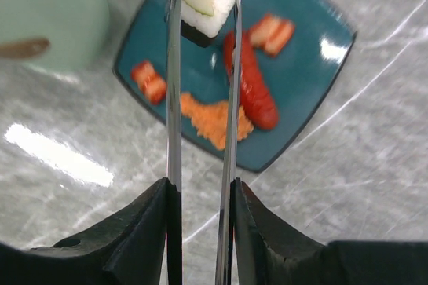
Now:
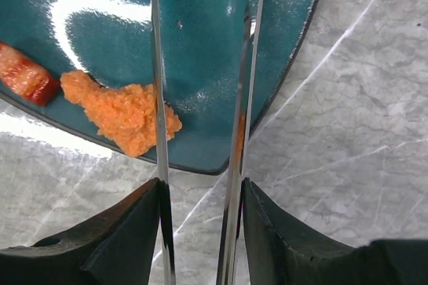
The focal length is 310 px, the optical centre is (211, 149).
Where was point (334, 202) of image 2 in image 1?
[331, 216]
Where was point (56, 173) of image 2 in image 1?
[142, 154]
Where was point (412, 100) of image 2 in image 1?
[392, 151]
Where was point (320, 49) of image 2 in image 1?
[334, 105]
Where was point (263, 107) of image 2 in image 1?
[292, 136]
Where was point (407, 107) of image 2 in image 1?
[388, 156]
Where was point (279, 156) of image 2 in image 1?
[297, 173]
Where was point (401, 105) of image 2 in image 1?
[385, 153]
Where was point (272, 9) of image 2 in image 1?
[309, 74]
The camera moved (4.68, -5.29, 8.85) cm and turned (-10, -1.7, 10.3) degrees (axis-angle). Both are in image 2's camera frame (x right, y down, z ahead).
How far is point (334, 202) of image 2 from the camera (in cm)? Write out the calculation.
Match in image 1: (331, 216)
Lens distortion: small
With the camera's turn undone = (331, 216) rotated by (10, 1.7, -10.3) degrees = (345, 139)
Shift in y = 139 - 202 = -63 px
Pixels from centre = 139 - 149 = -10 px
Depth = (focal length · move down - pixels from centre · move ahead) / shift = (310 · (-5.29) - (-10) · 8.85) / (-63) = (-1639.9 - (-88.5)) / (-63) = -1551.4 / (-63) = 24.6 cm
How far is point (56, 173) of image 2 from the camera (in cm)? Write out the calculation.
Match in image 1: (142, 154)
Lens distortion: small
With the camera's turn undone = (142, 154) rotated by (10, 1.7, -10.3) degrees = (148, 111)
Shift in x = 148 - 56 = 92 px
Pixels from centre = 148 - 211 = -63 px
Depth = (focal length · move right - pixels from centre · move ahead) / shift = (310 · 4.68 - (-63) · 8.85) / 92 = (1450.8 - (-557.55)) / 92 = 2008.35 / 92 = 21.8 cm
